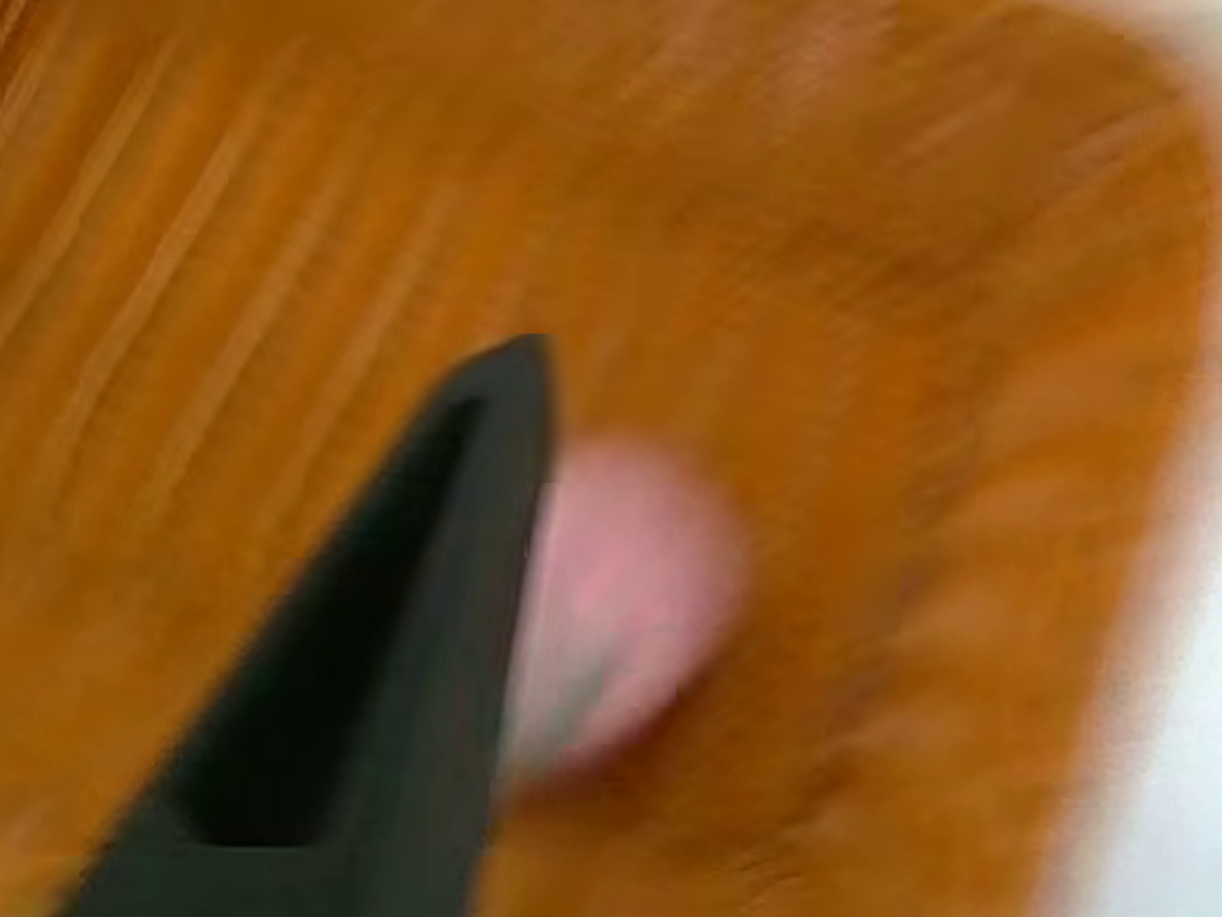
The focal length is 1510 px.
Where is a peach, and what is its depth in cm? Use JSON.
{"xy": [619, 593], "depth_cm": 32.8}
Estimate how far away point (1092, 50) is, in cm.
28.3
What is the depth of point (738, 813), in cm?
33.0
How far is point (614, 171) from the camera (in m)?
0.361
